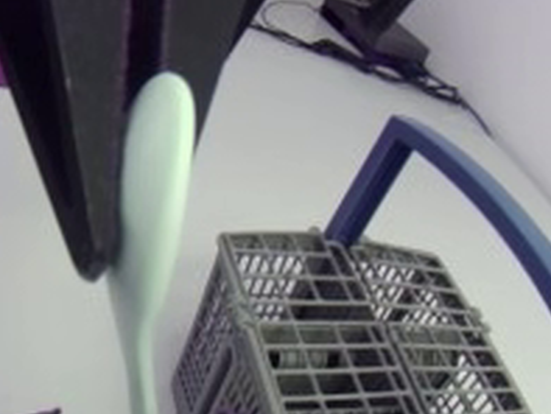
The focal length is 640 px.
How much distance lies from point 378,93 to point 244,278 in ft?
2.346

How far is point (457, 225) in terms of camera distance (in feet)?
2.322

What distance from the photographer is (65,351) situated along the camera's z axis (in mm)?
381

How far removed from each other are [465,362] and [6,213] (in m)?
0.355

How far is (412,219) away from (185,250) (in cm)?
28.2

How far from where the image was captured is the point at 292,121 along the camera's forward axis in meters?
0.780

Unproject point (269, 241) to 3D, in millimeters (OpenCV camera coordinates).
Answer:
(-3, 19, 344)

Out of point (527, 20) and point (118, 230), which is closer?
point (118, 230)

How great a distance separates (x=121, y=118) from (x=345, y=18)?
1.147 metres

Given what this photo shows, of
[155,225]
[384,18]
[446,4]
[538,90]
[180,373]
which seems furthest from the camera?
[446,4]

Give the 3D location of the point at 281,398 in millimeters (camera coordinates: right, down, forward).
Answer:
(4, 79, 257)

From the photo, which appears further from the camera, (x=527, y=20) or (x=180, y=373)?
(x=527, y=20)

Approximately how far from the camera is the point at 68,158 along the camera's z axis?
0.087 m

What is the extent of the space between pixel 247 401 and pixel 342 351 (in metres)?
0.050

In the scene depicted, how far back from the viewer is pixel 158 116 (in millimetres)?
88

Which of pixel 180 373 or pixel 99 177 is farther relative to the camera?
pixel 180 373

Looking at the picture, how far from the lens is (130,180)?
86 millimetres

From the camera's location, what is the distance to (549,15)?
905 mm

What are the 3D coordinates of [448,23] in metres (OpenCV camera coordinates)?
(0.335, -0.342, 1.136)

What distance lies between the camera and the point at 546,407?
503mm

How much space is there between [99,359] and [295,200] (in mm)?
295

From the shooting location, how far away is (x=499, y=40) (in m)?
1.010

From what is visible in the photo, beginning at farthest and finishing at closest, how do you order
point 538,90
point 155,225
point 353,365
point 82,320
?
point 538,90
point 82,320
point 353,365
point 155,225
